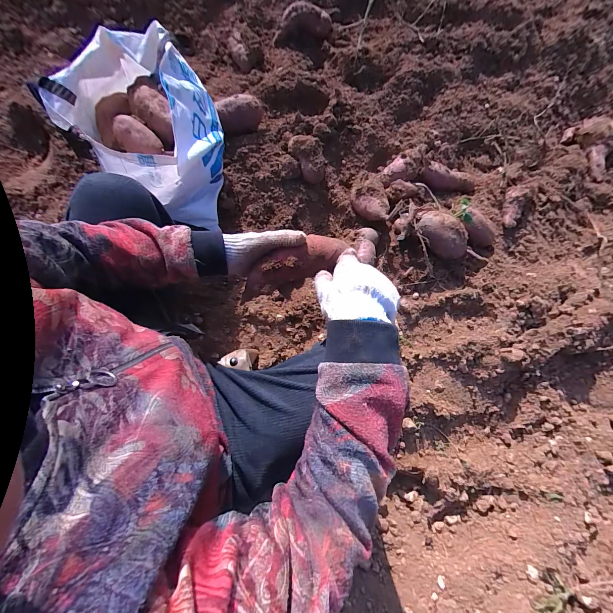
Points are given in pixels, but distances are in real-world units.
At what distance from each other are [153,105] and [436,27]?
979 mm

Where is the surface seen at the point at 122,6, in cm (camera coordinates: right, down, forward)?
(-62.1, -101.3, 100.5)

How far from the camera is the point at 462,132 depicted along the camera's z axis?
37.09 inches

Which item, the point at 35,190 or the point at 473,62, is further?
the point at 473,62

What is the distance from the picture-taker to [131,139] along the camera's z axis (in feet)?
2.248

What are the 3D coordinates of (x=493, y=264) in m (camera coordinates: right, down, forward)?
(0.532, -0.119, 0.847)

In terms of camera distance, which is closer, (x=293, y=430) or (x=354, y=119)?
(x=293, y=430)

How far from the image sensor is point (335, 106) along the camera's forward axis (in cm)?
87.5

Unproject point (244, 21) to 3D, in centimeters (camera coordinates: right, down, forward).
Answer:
(-19.8, -90.9, 95.2)

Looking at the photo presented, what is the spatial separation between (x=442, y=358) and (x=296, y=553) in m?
0.672

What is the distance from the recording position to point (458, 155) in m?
0.956

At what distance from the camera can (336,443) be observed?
27.9cm

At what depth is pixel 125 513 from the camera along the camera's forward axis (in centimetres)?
17.9

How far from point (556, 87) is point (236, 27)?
105.8 centimetres

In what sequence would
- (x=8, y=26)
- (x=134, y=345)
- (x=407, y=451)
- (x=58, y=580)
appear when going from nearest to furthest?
(x=58, y=580), (x=134, y=345), (x=407, y=451), (x=8, y=26)

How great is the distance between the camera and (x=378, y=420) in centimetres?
28.7

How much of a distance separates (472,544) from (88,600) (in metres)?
0.871

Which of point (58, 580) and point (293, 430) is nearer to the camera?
point (58, 580)

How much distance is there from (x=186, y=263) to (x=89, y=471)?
10.72 inches

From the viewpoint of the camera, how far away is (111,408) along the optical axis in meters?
0.237

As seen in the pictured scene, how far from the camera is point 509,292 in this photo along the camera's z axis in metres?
0.817

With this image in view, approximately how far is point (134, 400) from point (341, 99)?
96.7 cm

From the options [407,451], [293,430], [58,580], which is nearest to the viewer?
[58,580]
